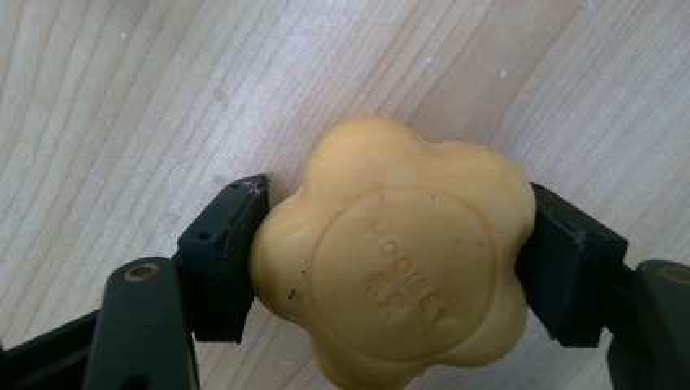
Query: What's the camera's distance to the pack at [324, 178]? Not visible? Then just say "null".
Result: null
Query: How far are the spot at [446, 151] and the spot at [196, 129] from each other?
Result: 7.0 centimeters
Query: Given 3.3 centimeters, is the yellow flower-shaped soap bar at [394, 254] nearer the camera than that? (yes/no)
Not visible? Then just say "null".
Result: no
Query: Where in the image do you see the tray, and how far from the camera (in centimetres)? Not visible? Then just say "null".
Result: null
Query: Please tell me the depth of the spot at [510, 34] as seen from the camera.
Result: 9.4 centimeters
